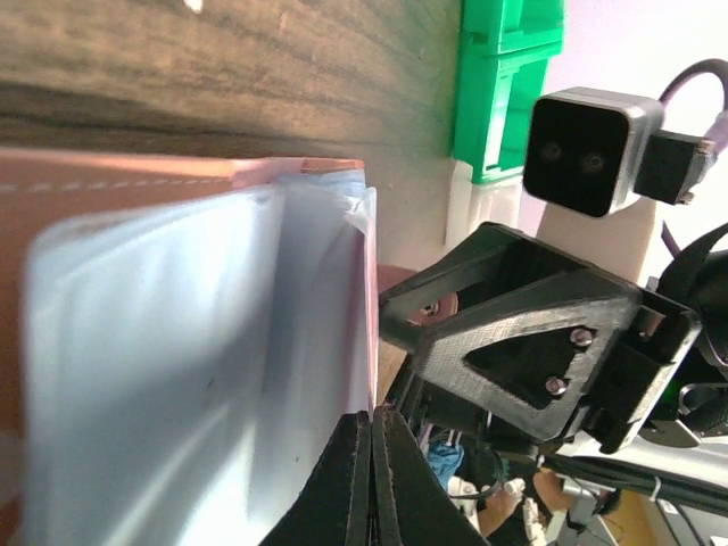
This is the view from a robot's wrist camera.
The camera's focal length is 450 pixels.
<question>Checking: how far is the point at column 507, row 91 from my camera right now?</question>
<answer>I'd estimate 37.3 centimeters.</answer>
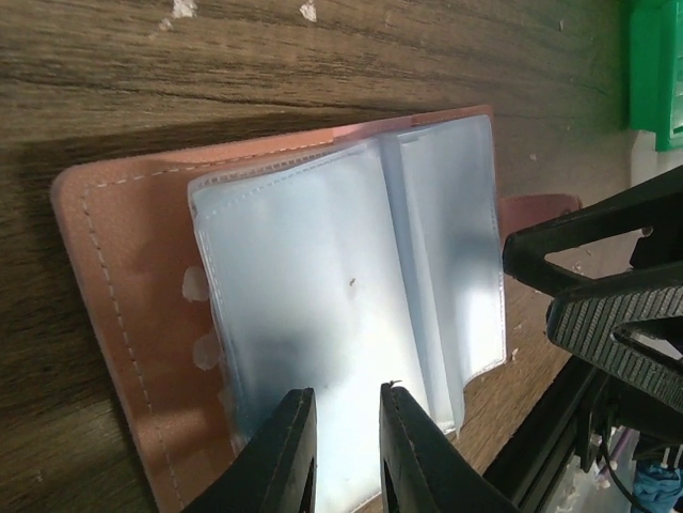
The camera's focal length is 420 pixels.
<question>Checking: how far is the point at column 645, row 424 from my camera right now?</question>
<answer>I'd estimate 38.9 centimeters.</answer>
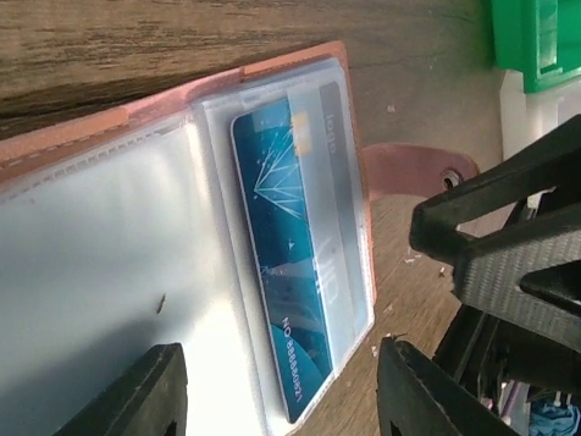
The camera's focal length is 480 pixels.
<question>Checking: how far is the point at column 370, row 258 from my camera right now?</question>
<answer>I'd estimate 18.9 centimeters.</answer>
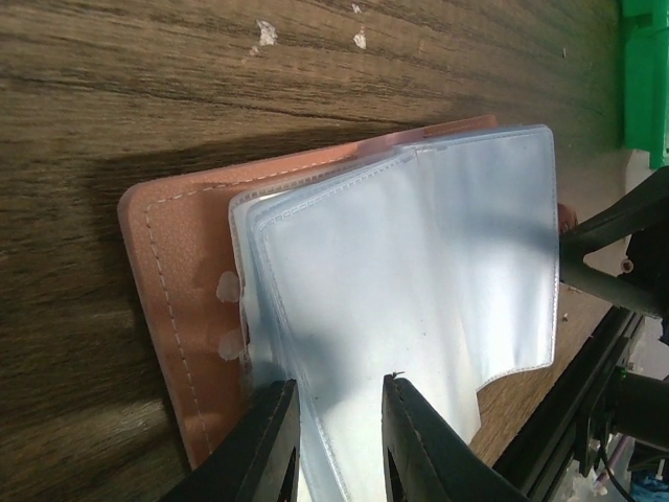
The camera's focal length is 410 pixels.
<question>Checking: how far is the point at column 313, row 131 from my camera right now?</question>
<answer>I'd estimate 10.4 centimeters.</answer>
